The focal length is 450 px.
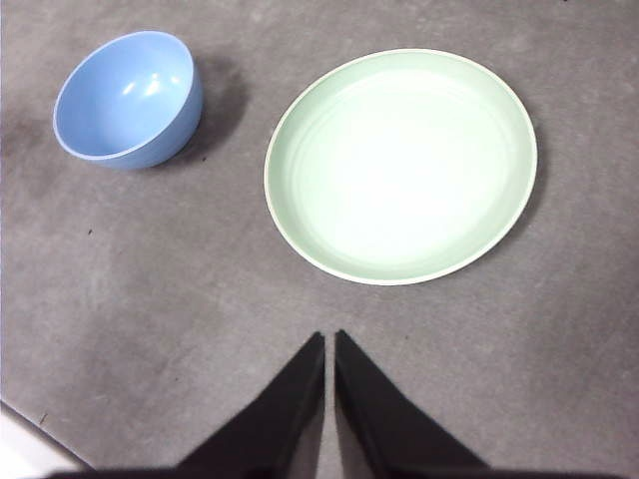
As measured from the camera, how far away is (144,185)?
16.35 inches

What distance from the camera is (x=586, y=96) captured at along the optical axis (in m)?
0.34

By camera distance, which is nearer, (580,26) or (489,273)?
(489,273)

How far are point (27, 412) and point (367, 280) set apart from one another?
288 millimetres

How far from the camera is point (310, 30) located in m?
0.44

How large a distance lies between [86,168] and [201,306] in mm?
202

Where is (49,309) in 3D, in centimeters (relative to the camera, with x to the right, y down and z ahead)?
(-23.7, 6.1, 38.6)

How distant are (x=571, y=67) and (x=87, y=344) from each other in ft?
1.46

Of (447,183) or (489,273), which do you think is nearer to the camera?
(489,273)

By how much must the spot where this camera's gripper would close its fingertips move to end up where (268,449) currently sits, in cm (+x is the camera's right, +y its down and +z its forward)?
(-1.0, 0.3, -5.3)

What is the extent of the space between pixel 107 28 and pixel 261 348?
423 millimetres

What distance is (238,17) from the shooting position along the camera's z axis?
47.2cm

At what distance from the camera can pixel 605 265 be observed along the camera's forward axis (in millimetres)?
296

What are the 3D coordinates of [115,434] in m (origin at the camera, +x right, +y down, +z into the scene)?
(-0.155, 0.144, 0.330)

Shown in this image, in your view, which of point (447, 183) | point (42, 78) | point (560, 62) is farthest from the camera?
point (42, 78)

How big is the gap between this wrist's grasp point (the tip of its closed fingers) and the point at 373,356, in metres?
0.20

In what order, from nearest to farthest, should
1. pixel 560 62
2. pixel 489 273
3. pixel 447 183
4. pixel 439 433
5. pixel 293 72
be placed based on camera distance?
pixel 439 433, pixel 489 273, pixel 447 183, pixel 560 62, pixel 293 72

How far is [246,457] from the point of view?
6.8cm

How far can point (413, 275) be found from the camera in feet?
1.01

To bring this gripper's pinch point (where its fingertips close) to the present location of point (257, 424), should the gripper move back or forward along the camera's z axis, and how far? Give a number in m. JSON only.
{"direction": "back", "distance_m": 0.046}

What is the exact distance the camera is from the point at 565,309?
0.957ft

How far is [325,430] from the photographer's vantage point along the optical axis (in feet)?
0.97

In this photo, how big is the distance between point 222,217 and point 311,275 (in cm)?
9.8

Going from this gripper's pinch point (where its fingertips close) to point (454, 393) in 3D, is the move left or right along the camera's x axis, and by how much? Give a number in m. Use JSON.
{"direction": "right", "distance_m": 0.080}

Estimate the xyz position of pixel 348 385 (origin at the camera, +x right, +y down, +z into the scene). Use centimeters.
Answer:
(0.4, 3.0, 9.1)

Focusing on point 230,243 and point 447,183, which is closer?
point 447,183

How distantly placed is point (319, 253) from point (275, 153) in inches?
3.74
